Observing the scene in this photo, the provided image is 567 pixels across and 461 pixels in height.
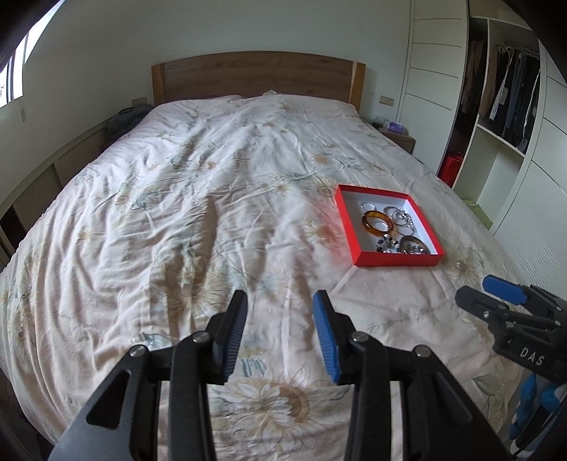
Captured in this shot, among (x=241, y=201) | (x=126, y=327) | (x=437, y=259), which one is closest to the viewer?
(x=126, y=327)

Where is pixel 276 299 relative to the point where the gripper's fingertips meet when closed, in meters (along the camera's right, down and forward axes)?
(-0.006, 0.056, 0.187)

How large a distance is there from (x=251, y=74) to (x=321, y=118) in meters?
0.822

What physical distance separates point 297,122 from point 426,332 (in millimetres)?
1112

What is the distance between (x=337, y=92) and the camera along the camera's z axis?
1.570m

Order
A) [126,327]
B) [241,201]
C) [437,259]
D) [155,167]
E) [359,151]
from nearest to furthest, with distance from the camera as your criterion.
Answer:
[126,327]
[437,259]
[241,201]
[155,167]
[359,151]

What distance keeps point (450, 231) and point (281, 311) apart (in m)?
0.485

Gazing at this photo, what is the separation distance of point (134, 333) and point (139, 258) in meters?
0.151

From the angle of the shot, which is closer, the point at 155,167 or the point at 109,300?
the point at 109,300

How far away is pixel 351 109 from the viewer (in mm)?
1361

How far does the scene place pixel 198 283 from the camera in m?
0.325

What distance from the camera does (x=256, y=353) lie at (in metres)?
0.256

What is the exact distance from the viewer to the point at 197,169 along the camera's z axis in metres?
0.593

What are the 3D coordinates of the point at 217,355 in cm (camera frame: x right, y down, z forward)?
(-2.4, 4.4, 7.1)

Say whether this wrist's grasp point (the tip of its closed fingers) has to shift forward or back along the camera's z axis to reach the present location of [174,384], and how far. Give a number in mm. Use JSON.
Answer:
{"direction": "back", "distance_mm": 79}

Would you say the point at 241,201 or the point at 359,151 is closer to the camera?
the point at 241,201

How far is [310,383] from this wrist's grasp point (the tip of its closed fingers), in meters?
0.160

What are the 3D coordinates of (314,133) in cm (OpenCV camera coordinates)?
(15.9, -48.9, 92.5)

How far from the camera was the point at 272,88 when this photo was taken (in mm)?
1515

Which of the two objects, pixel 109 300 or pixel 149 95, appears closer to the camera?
pixel 109 300

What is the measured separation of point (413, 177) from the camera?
0.649 meters

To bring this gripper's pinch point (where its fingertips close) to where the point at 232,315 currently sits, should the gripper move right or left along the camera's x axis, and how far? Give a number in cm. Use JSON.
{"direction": "left", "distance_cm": 2.2}

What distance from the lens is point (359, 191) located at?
0.489 meters

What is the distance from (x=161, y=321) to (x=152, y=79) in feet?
6.703

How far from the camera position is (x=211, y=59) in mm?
1272

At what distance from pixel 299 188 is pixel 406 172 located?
465 millimetres

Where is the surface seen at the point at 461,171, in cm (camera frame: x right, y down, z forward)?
(142.8, -52.8, 120.8)
